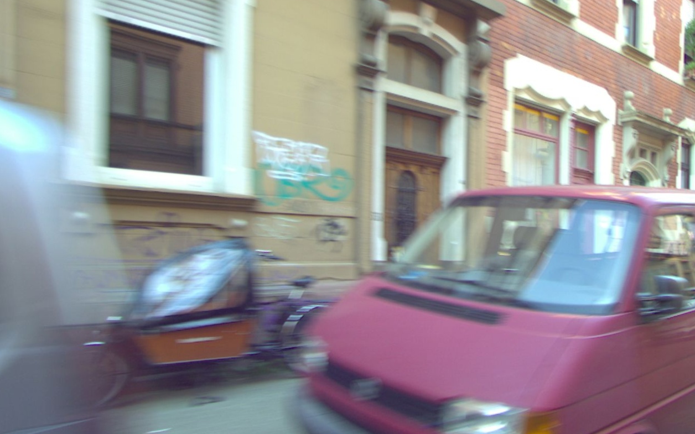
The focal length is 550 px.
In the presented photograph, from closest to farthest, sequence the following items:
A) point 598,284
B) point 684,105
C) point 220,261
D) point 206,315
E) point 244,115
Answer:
point 598,284 < point 206,315 < point 220,261 < point 244,115 < point 684,105

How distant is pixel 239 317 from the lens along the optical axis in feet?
15.4

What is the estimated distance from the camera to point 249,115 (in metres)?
5.67

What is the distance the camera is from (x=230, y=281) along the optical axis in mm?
5083

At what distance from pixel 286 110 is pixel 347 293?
3034 millimetres

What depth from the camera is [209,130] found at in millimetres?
5620

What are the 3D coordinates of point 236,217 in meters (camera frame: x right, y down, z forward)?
(-1.09, 0.01, 5.49)

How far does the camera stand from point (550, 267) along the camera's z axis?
4.01 metres

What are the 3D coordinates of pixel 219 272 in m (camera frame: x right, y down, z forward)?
(-1.21, 0.51, 5.24)

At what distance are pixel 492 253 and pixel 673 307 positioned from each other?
53.4 inches

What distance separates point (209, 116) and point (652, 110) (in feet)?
28.7

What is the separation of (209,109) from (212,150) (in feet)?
1.30

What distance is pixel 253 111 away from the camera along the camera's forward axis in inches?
223

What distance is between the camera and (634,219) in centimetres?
286

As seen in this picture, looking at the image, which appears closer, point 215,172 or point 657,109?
point 215,172

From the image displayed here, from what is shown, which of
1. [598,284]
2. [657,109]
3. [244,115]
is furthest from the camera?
[657,109]

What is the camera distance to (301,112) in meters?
6.05

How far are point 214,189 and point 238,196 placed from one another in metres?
0.23

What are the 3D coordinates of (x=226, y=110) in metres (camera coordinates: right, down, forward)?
(-1.20, -1.01, 5.57)

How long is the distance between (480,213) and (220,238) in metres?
2.69

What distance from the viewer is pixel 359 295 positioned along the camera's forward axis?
3224 mm

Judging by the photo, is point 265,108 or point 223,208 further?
point 265,108

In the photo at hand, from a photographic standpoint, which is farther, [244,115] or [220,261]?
[244,115]
